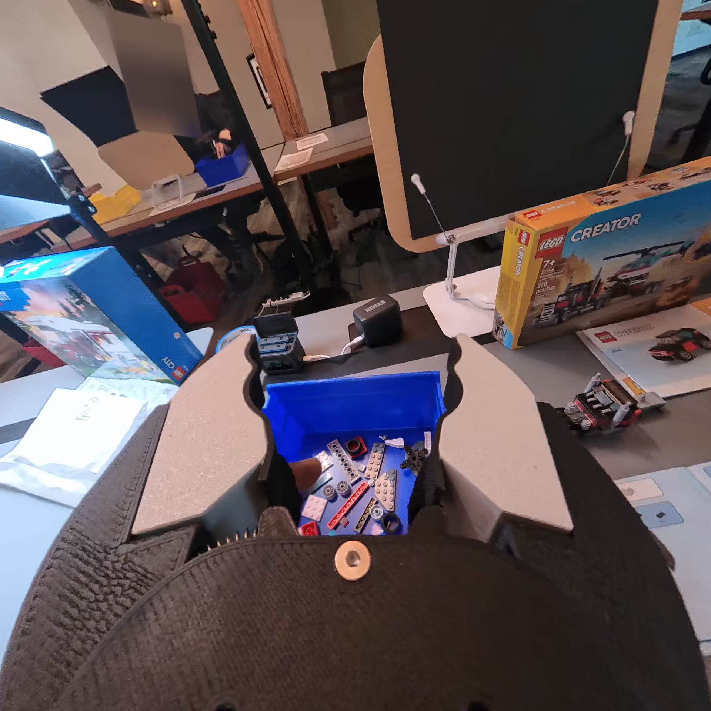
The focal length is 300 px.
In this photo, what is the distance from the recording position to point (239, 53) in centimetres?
349.9

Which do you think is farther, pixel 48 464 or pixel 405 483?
pixel 48 464

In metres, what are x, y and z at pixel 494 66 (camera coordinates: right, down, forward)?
(0.153, -0.317, 0.327)

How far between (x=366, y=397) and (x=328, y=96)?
85.91 inches

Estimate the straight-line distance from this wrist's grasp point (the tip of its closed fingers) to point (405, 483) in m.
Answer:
0.273

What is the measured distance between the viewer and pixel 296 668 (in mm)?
39

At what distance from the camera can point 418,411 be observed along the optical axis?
14.72 inches

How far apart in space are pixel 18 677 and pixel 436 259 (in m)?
2.071

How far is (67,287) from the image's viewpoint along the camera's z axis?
0.391 meters

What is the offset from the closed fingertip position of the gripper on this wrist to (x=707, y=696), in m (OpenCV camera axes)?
(0.047, 0.055, -0.104)

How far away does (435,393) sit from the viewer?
34.6 centimetres

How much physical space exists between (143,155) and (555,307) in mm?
1796

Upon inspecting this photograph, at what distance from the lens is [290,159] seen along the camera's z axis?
152.0 cm

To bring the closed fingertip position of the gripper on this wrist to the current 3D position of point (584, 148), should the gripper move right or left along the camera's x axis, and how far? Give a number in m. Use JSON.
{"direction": "right", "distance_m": 0.285}

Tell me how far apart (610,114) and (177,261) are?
2474 mm

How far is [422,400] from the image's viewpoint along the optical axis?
0.358 meters

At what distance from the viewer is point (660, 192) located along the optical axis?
310mm

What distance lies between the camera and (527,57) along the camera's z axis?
0.324 metres

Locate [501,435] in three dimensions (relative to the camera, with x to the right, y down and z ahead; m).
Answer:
(0.038, 0.021, 0.077)

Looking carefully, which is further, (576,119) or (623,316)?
(623,316)

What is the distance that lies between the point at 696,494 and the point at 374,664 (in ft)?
1.367

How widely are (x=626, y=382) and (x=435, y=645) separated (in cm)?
46.9

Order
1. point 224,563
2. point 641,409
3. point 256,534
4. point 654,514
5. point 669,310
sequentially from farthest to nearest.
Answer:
1. point 669,310
2. point 641,409
3. point 654,514
4. point 256,534
5. point 224,563

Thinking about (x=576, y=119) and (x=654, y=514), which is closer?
(x=654, y=514)

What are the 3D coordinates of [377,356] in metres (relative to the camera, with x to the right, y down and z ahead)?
(0.038, 0.001, 0.510)

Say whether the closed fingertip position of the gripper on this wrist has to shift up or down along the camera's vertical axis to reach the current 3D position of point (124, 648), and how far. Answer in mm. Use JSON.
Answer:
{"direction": "down", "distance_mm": 50}

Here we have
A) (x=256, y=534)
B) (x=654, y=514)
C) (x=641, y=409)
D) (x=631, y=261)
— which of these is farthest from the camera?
(x=631, y=261)
